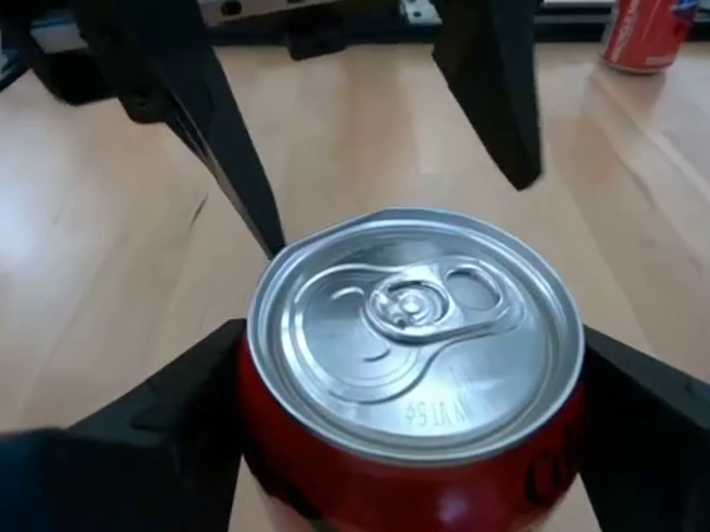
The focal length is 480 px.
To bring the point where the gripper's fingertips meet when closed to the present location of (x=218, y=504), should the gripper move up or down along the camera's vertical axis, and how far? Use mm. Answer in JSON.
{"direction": "down", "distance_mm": 23}

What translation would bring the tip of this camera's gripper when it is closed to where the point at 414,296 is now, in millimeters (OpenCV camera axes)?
(2, -13, -21)

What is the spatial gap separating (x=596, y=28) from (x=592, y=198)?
0.958 feet

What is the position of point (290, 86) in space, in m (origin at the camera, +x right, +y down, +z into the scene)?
(-0.059, -0.164, 0.435)

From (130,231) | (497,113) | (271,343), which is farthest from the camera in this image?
(130,231)

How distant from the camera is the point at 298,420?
0.073m

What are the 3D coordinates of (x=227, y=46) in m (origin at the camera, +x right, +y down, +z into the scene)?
(-0.137, -0.235, 0.506)

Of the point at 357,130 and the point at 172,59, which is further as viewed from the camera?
the point at 357,130

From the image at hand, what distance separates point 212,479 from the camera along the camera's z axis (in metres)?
0.079

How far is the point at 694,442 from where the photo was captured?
0.063 meters

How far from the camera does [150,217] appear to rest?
0.295m

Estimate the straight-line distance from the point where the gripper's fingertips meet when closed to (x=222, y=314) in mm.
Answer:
151

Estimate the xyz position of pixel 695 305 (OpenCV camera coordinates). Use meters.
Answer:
(0.176, 0.020, 0.246)

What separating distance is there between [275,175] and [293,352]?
0.869ft

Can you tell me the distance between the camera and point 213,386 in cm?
7.8

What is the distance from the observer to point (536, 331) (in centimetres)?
8.4

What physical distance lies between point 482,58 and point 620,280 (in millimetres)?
168

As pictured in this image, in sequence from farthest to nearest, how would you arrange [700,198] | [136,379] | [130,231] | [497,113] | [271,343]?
[700,198]
[130,231]
[136,379]
[497,113]
[271,343]

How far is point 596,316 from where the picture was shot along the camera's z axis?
240 mm

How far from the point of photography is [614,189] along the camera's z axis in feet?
1.048

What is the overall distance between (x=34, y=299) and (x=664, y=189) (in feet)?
1.276

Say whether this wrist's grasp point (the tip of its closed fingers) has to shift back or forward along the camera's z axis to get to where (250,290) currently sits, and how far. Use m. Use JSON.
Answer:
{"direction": "forward", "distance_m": 0.142}

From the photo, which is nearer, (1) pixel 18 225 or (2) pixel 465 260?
(2) pixel 465 260

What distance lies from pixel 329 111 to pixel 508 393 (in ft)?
1.178

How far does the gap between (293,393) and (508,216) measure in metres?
0.251

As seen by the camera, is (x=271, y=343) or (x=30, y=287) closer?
(x=271, y=343)

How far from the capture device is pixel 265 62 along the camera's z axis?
1.556 ft
